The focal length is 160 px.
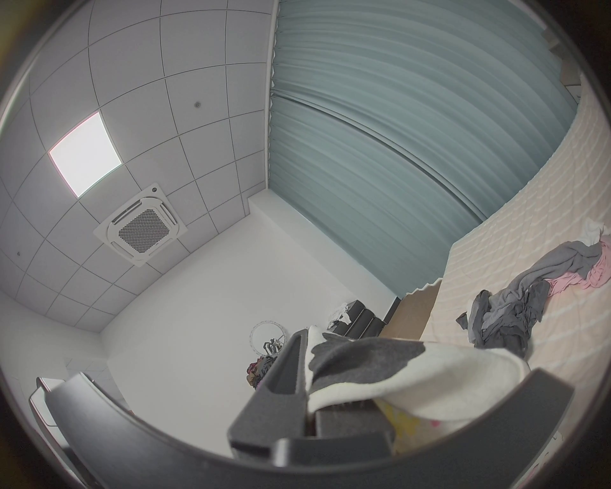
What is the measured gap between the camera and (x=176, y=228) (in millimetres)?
1901

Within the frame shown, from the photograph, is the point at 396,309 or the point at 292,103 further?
the point at 396,309

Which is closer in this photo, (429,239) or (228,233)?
(429,239)

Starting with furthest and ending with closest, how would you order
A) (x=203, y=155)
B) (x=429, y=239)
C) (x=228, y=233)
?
(x=228, y=233) > (x=203, y=155) > (x=429, y=239)

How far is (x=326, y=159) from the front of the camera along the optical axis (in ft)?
5.60

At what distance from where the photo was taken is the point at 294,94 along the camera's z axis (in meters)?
1.40

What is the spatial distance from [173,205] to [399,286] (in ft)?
10.37

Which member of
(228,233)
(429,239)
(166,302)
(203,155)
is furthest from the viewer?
(228,233)

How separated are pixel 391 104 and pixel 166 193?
93.99 inches

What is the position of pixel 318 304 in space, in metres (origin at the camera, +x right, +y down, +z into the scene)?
(0.185, 0.860, 2.302)

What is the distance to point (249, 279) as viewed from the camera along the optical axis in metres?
2.37

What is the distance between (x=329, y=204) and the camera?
211.2 centimetres

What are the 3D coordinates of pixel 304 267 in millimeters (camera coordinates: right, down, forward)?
(-9, 357, 2554)

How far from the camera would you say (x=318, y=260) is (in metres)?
2.34

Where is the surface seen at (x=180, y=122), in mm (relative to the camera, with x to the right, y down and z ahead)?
(-1224, -1195, 1130)

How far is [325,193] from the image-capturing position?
2034 mm

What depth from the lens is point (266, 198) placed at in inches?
109.56

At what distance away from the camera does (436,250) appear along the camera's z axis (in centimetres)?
137.6

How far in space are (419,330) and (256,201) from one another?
114.31 inches

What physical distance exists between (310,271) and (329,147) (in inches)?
67.99

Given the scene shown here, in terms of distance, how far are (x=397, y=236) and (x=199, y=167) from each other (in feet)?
7.97

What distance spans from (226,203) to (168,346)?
7.619 feet

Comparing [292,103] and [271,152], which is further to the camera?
[271,152]
